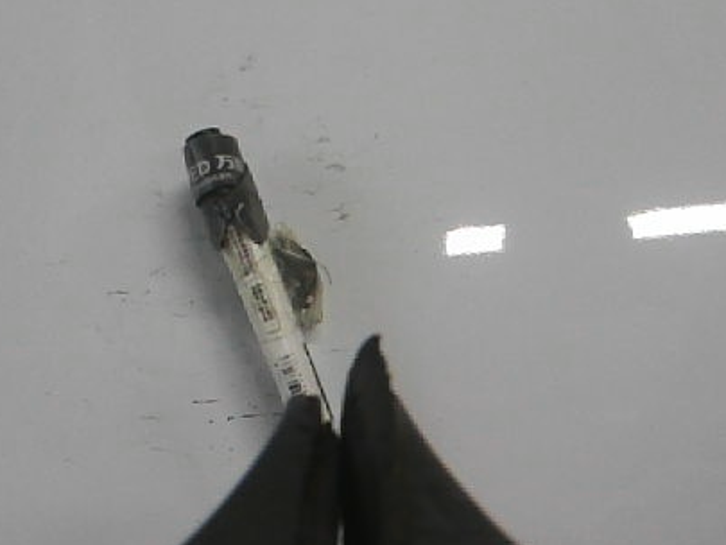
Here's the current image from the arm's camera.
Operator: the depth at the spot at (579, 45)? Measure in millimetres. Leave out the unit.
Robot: 316
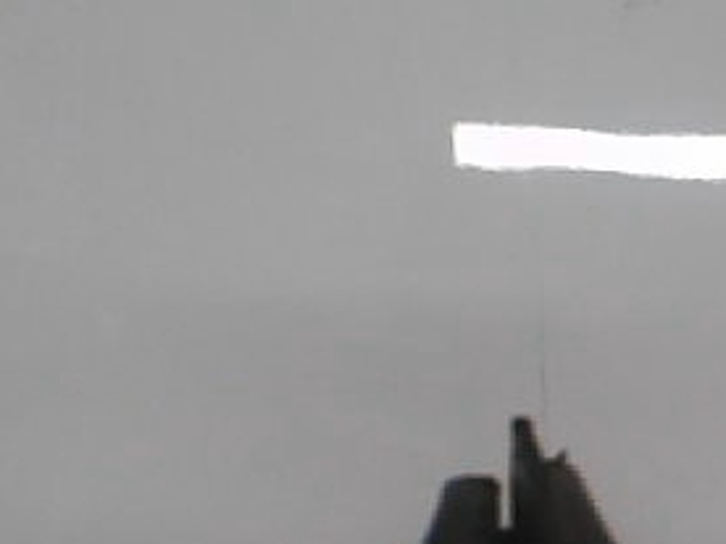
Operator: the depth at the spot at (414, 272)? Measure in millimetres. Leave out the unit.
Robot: 320
